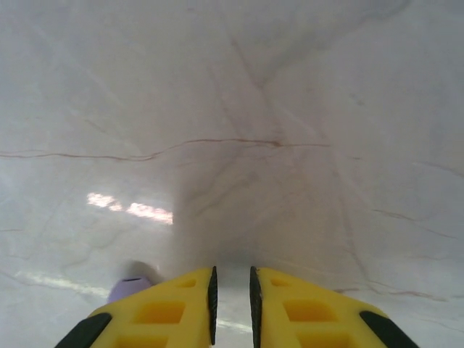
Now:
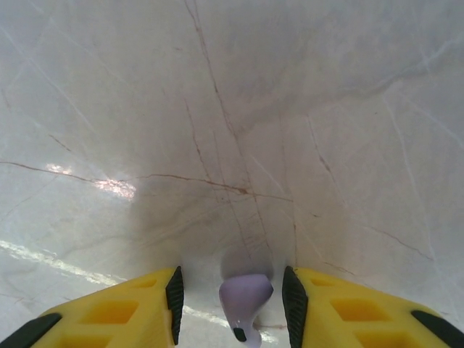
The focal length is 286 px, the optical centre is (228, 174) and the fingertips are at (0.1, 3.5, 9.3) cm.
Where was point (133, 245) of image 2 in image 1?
[175, 220]
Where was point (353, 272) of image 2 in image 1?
[409, 217]
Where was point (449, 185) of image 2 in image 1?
out of view
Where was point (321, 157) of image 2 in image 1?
[351, 92]
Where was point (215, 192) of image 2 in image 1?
[249, 150]
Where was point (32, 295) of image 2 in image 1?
[89, 286]
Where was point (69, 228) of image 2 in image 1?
[113, 212]
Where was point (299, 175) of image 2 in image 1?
[332, 116]
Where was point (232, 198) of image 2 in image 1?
[266, 153]
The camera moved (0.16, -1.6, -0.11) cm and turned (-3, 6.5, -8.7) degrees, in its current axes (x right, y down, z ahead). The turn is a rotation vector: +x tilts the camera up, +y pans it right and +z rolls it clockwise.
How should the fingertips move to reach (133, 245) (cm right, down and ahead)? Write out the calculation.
Same point in image 1: (175, 220)
Lens distortion: small
Without the rotation = (175, 220) rotated by (3, -6.5, 8.7) degrees = (136, 195)
Disparity in y = 195 - 245 = -50 px
Pixels from centre = 195 - 174 = 21 px
Depth = (focal length * move down - pixels from centre * move ahead) / disparity = (286 * (-1.6) - 21 * (-0.11)) / (-50) = (-457.6 - (-2.31)) / (-50) = -455.29 / (-50) = 9.1 cm
Right of the camera = (x - centre x) * depth / focal length = (133 - 228) * 9.1 / 286 = -3.0 cm
Down from the camera = (y - centre y) * depth / focal length = (245 - 174) * 9.1 / 286 = 2.3 cm
Offset = (right, down, depth) - fingertips = (-3.0, 2.3, 9.1) - (0.1, 3.5, 9.3) = (-3.1, -1.2, -0.2) cm
Between the fingers? maybe
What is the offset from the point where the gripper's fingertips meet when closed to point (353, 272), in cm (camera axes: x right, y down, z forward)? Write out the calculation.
Same point in image 1: (409, 217)
Lens distortion: small
Without the rotation = (409, 217) rotated by (3, -6.5, 8.7) degrees = (359, 222)
Disparity in y = 222 - 272 = -50 px
Pixels from centre = 222 - 174 = 48 px
Depth = (focal length * move down - pixels from centre * move ahead) / disparity = (286 * (-1.6) - 48 * (-0.11)) / (-50) = (-457.6 - (-5.28)) / (-50) = -452.32 / (-50) = 9.0 cm
Right of the camera = (x - centre x) * depth / focal length = (353 - 228) * 9.0 / 286 = 3.9 cm
Down from the camera = (y - centre y) * depth / focal length = (272 - 174) * 9.0 / 286 = 3.1 cm
Offset = (right, down, depth) - fingertips = (3.9, 3.1, 9.0) - (0.1, 3.5, 9.3) = (3.8, -0.4, -0.3) cm
Between the fingers? maybe
